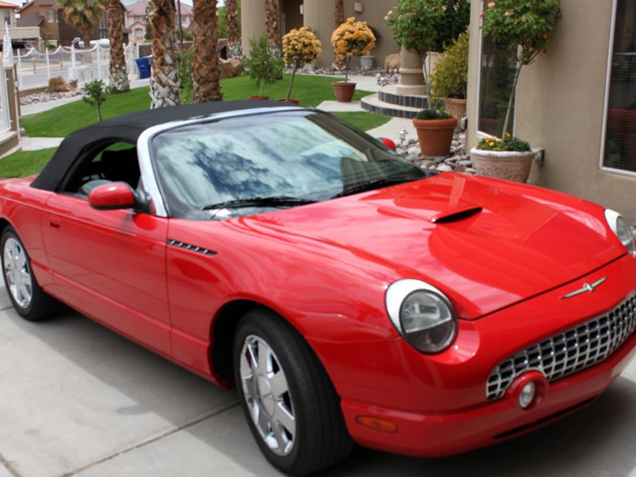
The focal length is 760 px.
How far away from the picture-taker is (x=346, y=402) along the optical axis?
289 cm

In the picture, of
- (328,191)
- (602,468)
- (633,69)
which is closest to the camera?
(602,468)

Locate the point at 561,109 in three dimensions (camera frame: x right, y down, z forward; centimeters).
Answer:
(244, -129, 765)

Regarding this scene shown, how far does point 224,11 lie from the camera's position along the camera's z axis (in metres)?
63.3

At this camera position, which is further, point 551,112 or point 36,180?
point 551,112

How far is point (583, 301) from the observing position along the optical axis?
301 cm

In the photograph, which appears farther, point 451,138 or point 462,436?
point 451,138

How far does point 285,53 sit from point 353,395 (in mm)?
18839

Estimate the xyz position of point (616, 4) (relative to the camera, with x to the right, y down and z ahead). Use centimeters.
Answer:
(269, -211, 689)

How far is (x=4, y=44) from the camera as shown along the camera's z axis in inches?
842

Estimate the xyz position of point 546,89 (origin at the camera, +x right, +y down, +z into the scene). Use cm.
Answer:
(235, -154, 785)

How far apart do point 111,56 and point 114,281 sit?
25033mm

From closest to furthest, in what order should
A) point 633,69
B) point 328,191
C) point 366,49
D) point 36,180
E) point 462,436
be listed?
point 462,436 → point 328,191 → point 36,180 → point 633,69 → point 366,49

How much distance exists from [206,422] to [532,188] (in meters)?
2.13

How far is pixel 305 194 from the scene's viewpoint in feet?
12.6

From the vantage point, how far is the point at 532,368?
2.82 m

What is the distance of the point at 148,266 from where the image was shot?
3811 mm

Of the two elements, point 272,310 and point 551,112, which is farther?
point 551,112

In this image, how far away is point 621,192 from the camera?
23.0 ft

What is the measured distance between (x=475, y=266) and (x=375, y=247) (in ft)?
1.34

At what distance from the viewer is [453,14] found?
1205 cm

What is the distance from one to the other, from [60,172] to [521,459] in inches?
128

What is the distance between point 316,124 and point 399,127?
10382 mm
